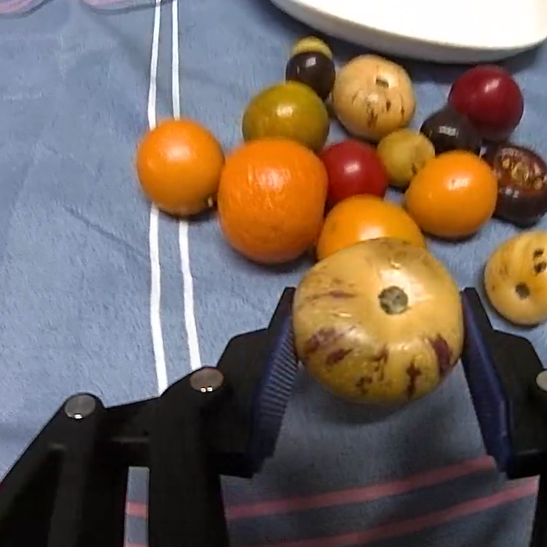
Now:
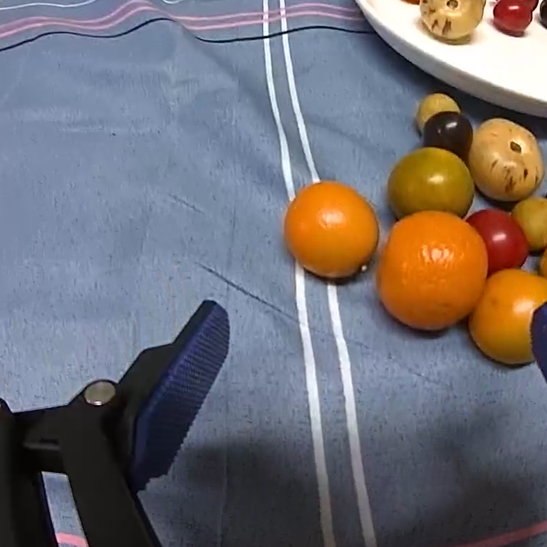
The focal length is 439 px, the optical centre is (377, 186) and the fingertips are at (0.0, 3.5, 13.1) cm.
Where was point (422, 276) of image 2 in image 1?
[248, 198]
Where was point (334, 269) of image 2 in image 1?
[181, 204]
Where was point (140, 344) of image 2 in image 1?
[10, 284]
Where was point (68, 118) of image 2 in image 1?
out of view
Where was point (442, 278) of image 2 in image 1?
[268, 199]
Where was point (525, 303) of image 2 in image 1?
[373, 232]
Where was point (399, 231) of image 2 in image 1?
[235, 158]
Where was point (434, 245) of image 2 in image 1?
[264, 167]
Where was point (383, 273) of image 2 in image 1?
[222, 203]
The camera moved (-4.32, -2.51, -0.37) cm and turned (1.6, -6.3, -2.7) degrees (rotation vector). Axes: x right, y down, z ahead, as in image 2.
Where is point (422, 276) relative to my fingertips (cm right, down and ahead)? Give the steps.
Match in image 1: (248, 198)
Lens distortion: small
Corrected for the turn = (248, 198) rotated by (-1.6, 6.3, 2.7) degrees = (298, 205)
Shift in x = 298 − 422 = -124 px
Pixels from centre = 298 − 377 = -79 px
Depth = (focal length × move right − pixels from centre × move ahead) ÷ shift = (439 × (-4.32) − (-79) × (-0.37)) ÷ (-124) = (-1896.48 − 29.23) ÷ (-124) = -1925.71 ÷ (-124) = 15.5 cm
Right of the camera = (x − centre x) × depth ÷ focal length = (422 − 377) × 15.5 ÷ 439 = 1.6 cm
Down from the camera = (y − centre y) × depth ÷ focal length = (276 − 186) × 15.5 ÷ 439 = 3.2 cm
From the fingertips = (right, down, depth) − fingertips = (1.6, 3.2, 15.5) − (0.0, 3.5, 13.1) = (1.6, -0.3, 2.4) cm
If I closed now, would that point be between the fingertips? no
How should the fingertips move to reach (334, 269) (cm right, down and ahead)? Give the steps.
Match in image 1: (181, 204)
Lens distortion: too large to triangulate
Estimated depth ≈ 17.1 cm
Right of the camera = (x − centre x) × depth ÷ focal length = (334 − 377) × 17.1 ÷ 439 = -1.7 cm
Down from the camera = (y − centre y) × depth ÷ focal length = (269 − 186) × 17.1 ÷ 439 = 3.2 cm
From the fingertips = (right, down, depth) − fingertips = (-1.7, 3.2, 17.1) − (0.0, 3.5, 13.1) = (-1.7, -0.3, 4.0) cm
If I closed now, would that point be between the fingertips? no
